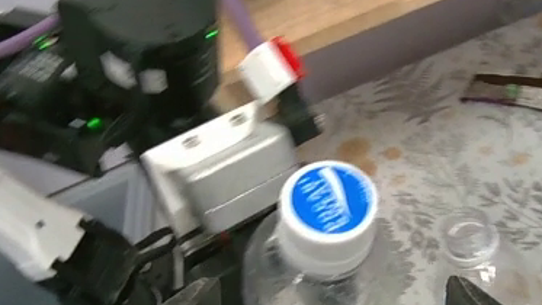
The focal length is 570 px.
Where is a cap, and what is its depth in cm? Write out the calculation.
Position in the image: (329, 202)
Edges: (322, 276), (331, 162)
Apparent span = sqrt((331 - 322)^2 + (276 - 162)^2) = 114 px
Real span ≈ 3.6 cm
Depth = focal length * real span / apparent span = 570 * 3.6 / 114 = 18.0 cm
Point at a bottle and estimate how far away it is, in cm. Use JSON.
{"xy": [323, 282], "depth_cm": 18.8}
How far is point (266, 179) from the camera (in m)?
0.205
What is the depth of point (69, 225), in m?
0.532
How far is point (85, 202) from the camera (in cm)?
84.7
